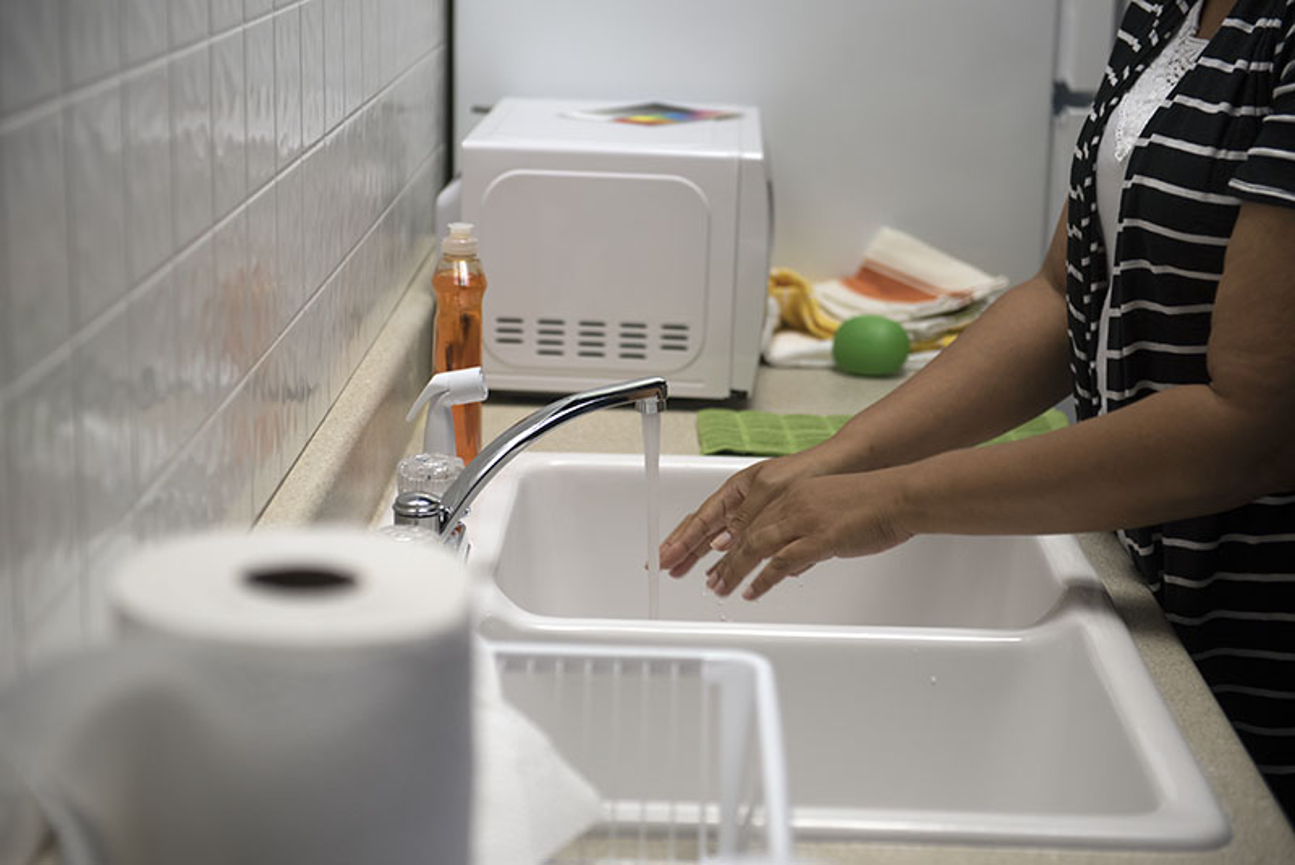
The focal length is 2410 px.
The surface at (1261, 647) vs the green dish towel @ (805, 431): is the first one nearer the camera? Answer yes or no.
Yes.
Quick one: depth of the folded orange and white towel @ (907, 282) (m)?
It's about 2.810 meters away.
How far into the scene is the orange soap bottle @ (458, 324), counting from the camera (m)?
Somewhere near 2.142 meters.
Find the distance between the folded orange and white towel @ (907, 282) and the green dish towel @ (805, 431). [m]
Around 0.485 meters, point to point.
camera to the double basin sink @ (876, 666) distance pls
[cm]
Around 187.1 centimeters.
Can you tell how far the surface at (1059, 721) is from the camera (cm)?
Close to 183.3 centimeters.
